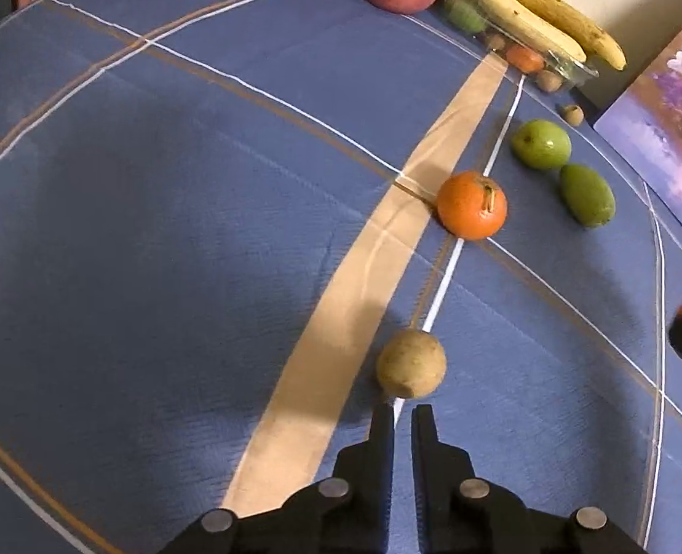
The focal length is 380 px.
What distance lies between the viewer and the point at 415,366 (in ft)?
0.415

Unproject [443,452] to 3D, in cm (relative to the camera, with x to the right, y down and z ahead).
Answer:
(2.5, 4.4, 8.4)

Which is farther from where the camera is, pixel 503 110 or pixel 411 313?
pixel 503 110

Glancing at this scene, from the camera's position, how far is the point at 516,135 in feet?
0.785

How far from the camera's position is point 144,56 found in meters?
0.186

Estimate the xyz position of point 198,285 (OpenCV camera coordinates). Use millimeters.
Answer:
(-55, 2, 138)

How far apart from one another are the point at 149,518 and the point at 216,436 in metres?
0.040

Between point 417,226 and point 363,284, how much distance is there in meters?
0.047

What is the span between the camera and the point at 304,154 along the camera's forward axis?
18.2cm

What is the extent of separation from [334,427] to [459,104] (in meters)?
0.237

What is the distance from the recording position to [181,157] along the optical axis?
16.1 cm

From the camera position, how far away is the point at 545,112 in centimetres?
30.5

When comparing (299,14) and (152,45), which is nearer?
(152,45)

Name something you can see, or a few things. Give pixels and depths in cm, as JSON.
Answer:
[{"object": "blue cloth", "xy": [176, 189], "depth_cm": 15.3}, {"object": "small brown fruit", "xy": [411, 364], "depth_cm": 12.7}]

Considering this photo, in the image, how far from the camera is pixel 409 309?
0.528 ft

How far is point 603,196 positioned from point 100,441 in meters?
0.315

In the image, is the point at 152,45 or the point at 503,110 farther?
the point at 503,110

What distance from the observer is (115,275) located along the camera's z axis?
0.129 m
